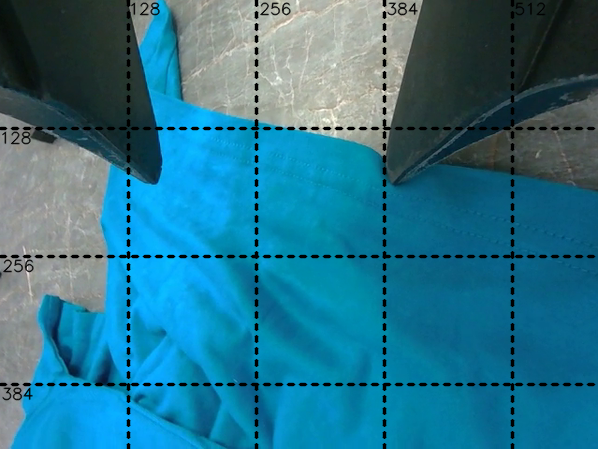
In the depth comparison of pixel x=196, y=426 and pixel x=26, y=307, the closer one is pixel x=196, y=426.
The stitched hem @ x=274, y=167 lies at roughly 18.9 cm from the camera.
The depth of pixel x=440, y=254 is 13.6 cm.
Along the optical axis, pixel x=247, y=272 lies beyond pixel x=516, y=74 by 10.4 cm.
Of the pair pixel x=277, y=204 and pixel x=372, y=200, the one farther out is pixel x=277, y=204.
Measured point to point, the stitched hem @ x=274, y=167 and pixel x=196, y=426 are 11.8 cm apart.
